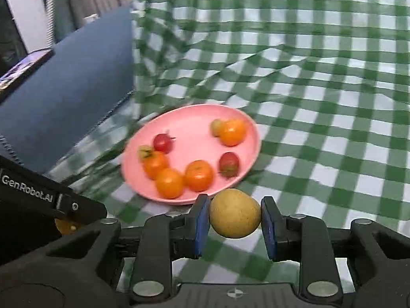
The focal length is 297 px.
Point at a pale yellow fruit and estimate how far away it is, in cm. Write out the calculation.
Pixel: (235, 213)
Opposite edges: (235, 188), (235, 238)
Apparent size = 238 − 188 = 50 px
Physical size ≈ 2.4 cm
Distance = focal length × physical size / apparent size = 297 × 2.4 / 50 = 14.3 cm
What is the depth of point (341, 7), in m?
0.57
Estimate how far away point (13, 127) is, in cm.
33.3
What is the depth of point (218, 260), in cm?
29.5
